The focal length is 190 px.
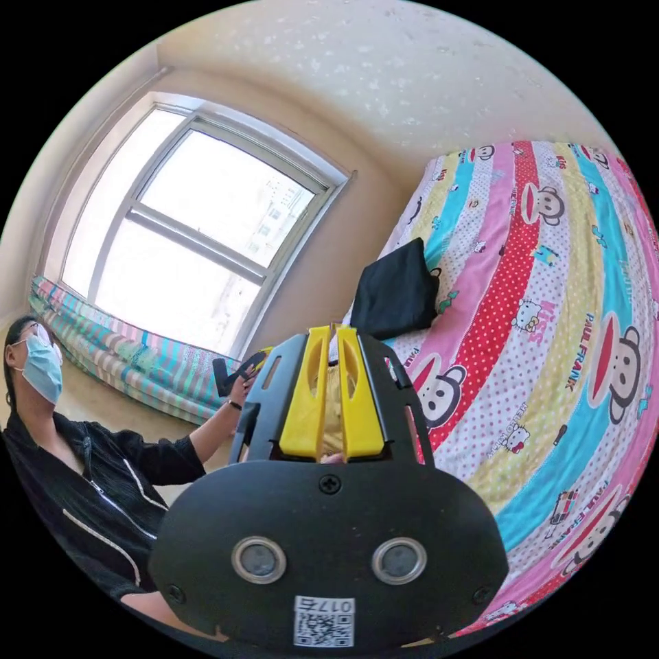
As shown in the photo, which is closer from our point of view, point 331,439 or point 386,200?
point 331,439

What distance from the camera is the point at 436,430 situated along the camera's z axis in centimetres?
35.0

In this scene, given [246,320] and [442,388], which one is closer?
[442,388]

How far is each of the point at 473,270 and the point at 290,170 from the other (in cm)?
127.4

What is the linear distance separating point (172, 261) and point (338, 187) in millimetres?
1158

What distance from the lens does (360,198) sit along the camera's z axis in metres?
1.032

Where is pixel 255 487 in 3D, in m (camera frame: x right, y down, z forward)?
(-0.021, 0.043, 0.041)

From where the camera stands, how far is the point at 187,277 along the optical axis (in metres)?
0.973

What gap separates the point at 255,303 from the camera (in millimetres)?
1128

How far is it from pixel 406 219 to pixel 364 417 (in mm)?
927

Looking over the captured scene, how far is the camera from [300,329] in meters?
1.165

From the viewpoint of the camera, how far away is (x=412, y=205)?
72.2 centimetres

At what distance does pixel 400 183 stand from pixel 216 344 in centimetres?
170.8

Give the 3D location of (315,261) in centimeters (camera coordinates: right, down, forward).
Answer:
(-8.2, -42.9, 107.2)

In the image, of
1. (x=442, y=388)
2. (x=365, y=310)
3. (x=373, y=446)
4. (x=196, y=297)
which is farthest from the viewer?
(x=196, y=297)

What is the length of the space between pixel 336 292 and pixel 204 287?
0.850 m

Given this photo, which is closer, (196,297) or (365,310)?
(365,310)

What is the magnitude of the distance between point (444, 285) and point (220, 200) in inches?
51.66

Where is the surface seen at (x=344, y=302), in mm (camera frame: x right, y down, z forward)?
(95, -207, 1193)

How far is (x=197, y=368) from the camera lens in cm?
103.3

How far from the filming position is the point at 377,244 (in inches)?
45.85

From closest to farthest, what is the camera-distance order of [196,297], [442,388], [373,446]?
1. [373,446]
2. [442,388]
3. [196,297]

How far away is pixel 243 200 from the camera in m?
0.969
